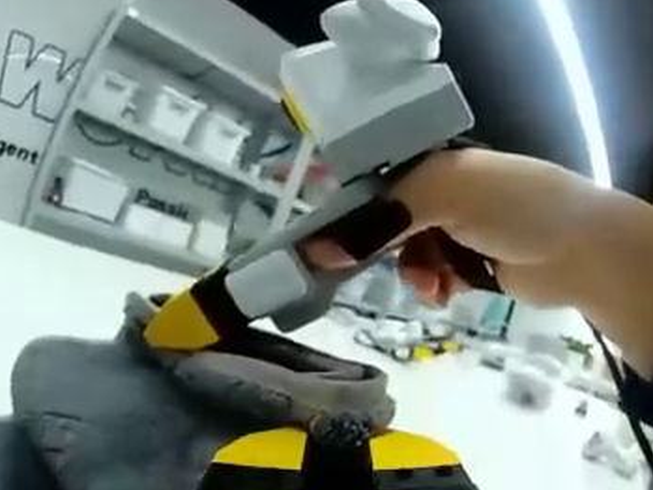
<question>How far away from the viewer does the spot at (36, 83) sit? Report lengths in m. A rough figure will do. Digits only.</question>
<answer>1.9</answer>
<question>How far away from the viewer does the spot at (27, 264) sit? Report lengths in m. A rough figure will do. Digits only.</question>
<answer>0.5</answer>
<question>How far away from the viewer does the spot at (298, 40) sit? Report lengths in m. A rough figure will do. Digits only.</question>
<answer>3.1</answer>
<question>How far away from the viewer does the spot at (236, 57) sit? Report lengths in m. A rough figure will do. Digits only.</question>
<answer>2.8</answer>
